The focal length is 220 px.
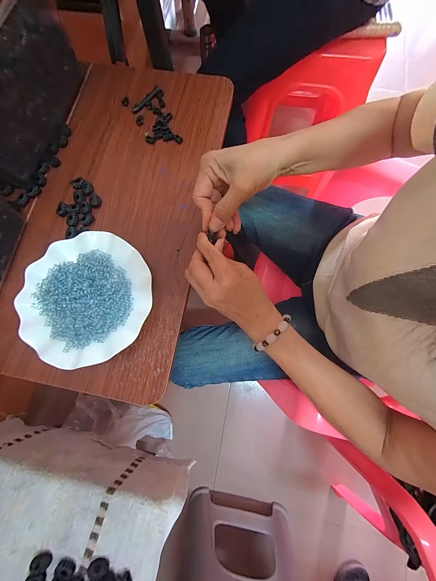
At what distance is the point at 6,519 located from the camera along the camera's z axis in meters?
0.284

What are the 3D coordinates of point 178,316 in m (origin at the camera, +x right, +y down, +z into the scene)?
(-0.058, 0.038, 0.327)

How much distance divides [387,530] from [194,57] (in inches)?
70.33

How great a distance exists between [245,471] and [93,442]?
53.4cm

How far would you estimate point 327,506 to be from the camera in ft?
2.259

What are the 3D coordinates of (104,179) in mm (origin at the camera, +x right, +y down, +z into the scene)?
(-192, -188, 377)

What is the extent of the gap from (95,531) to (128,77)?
0.728 metres

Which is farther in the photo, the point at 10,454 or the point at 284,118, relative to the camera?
the point at 284,118

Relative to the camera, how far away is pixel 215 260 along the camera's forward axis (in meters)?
0.254

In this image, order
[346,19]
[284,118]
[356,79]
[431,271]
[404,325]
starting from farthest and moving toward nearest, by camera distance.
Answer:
1. [284,118]
2. [356,79]
3. [346,19]
4. [404,325]
5. [431,271]

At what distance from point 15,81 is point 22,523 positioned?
588 millimetres

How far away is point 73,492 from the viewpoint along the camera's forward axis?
293 millimetres

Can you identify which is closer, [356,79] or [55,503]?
[55,503]

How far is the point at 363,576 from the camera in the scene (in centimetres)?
61.3

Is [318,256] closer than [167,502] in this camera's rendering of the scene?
No

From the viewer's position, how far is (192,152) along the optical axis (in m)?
0.382

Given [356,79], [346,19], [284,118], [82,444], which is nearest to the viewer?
[82,444]

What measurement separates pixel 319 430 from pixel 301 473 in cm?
58.6

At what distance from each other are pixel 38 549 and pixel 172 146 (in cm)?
60.1

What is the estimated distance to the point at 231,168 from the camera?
248 mm

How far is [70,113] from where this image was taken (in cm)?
39.9

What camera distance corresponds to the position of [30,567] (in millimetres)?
271

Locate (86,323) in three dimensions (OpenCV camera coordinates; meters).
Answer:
(-0.175, 0.043, 0.297)
